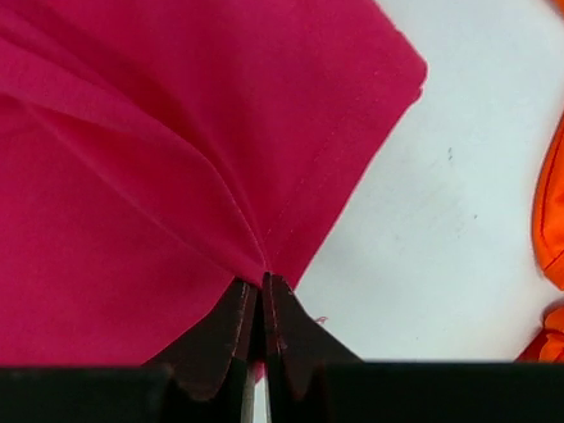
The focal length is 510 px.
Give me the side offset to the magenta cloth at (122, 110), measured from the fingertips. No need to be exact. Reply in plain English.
Roughly 5cm to the left for the magenta cloth.
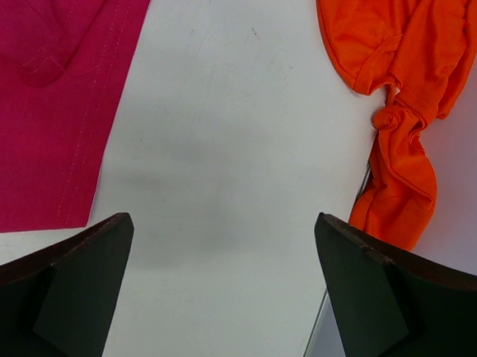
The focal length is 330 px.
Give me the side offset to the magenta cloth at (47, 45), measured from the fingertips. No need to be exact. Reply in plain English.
Roughly 10cm to the left for the magenta cloth.
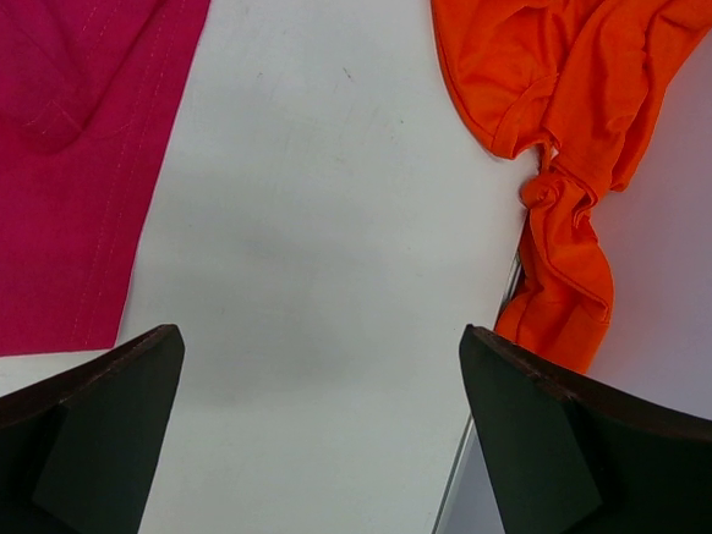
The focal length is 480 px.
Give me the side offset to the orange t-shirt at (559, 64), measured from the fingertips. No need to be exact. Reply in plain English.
Roughly 17cm to the right for the orange t-shirt.
